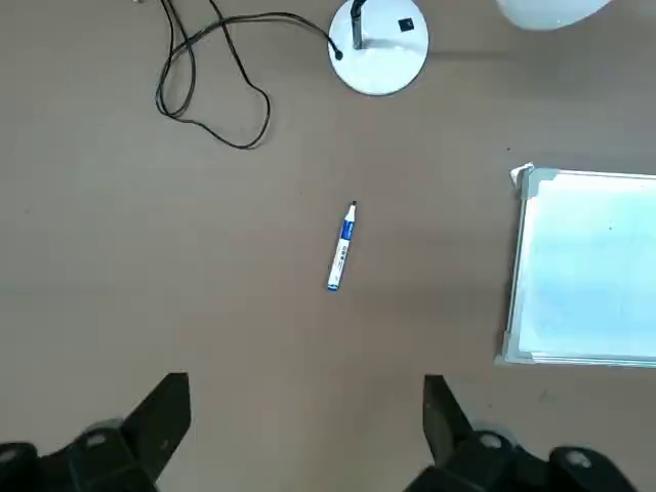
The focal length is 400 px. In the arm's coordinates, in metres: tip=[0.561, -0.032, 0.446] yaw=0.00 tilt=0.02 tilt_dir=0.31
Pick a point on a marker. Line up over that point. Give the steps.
Marker: pixel (350, 220)
Going straight down, the gripper lands at: (322, 250)
Gap right in the image ~ 0.040 m
Gap up in the image ~ 0.044 m
Image right, in the arm's axes = (cos(yaw), sin(yaw)) = (cos(0.00), sin(0.00)) = (1.000, 0.000)
Image up, in the arm's axes = (-sin(yaw), cos(yaw)) = (0.000, 1.000)
Move = gap right * image right + gap up * image up = 0.040 * (1.000, 0.000) + 0.044 * (0.000, 1.000) = (0.040, 0.044) m
Goal = tip + move = (0.561, -0.032) + (0.040, 0.044) = (0.601, 0.012) m
Length of the move = sqrt(0.040**2 + 0.044**2) = 0.059 m
Already lined up (within 0.02 m)? 0.059 >= 0.02, so no
